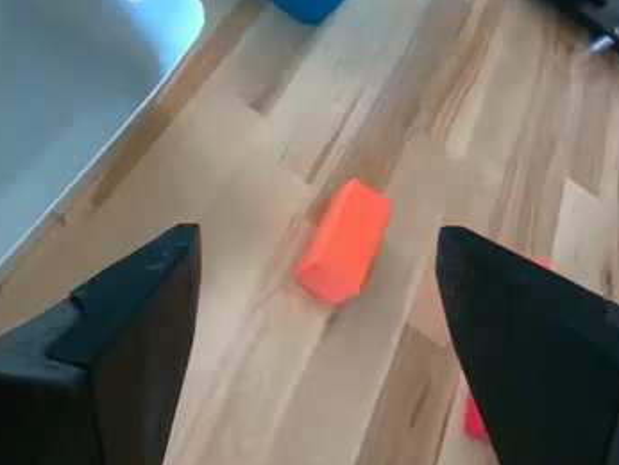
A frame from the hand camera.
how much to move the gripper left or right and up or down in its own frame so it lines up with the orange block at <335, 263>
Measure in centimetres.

1.9 cm to the right / 10.2 cm down

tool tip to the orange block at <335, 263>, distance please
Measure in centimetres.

19.8 cm

